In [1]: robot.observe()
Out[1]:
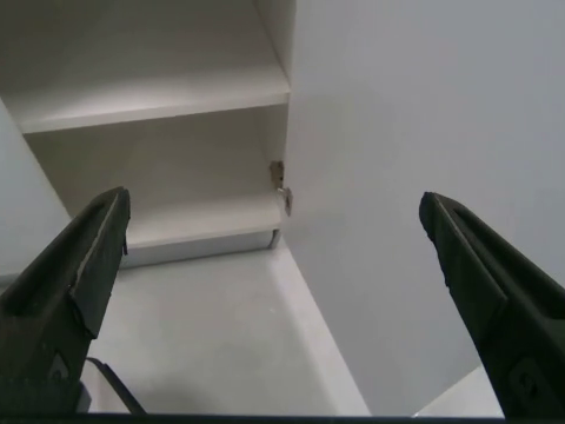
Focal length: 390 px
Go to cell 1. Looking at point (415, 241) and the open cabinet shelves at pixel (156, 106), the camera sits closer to point (415, 241).
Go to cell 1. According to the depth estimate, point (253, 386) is 26 inches from the camera.
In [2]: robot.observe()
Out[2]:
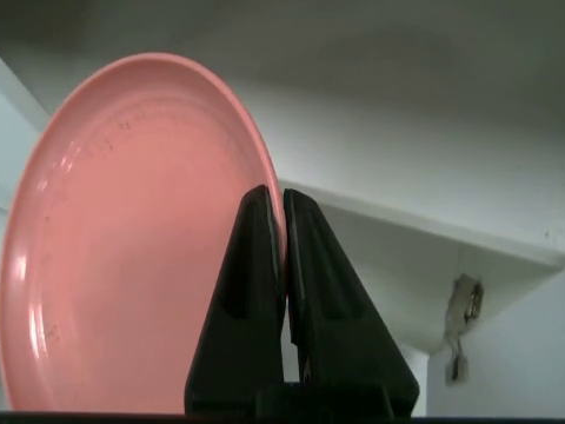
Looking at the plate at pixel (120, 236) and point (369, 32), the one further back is point (369, 32).
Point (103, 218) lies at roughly 7 inches from the camera.
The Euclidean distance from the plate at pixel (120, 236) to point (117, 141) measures 2 inches.
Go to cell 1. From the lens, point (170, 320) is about 28 inches away.
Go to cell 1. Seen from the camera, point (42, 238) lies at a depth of 26 inches.
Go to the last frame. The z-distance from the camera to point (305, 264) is 4 inches.
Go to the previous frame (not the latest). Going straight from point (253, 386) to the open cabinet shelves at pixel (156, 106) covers 19 inches.
